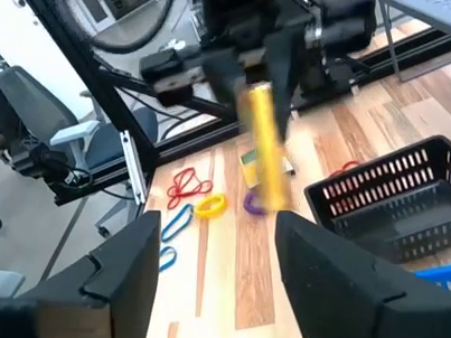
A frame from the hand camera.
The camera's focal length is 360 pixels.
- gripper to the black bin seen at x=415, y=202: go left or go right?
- right
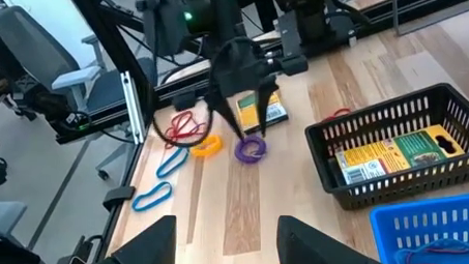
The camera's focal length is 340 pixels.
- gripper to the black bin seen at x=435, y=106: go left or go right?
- right
